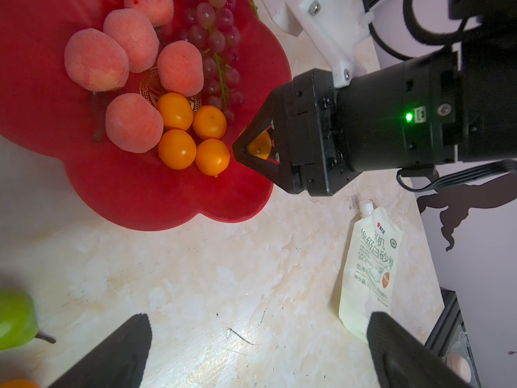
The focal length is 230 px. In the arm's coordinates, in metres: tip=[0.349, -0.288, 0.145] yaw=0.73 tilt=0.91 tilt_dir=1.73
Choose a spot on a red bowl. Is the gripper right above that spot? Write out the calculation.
Red bowl: pixel (13, 89)
Going straight down, the gripper lands at: (166, 294)
Gap right in the image ≈ -0.109 m
Gap up in the image ≈ 0.116 m
Image right, in the arm's axes = (cos(yaw), sin(yaw)) = (cos(0.73), sin(0.73)) = (0.745, 0.667)
Image up, in the arm's axes = (-sin(yaw), cos(yaw)) = (-0.667, 0.745)
Move = gap right · image right + gap up · image up = -0.109 · (0.745, 0.667) + 0.116 · (-0.667, 0.745) = (-0.159, 0.014) m
New position = tip + move = (0.349, -0.288) + (-0.159, 0.014) = (0.190, -0.274) m
Length of the move = √((-0.159)² + 0.014²) = 0.160 m
Lined up (within 0.02 m)? 0.160 ≥ 0.02, so no
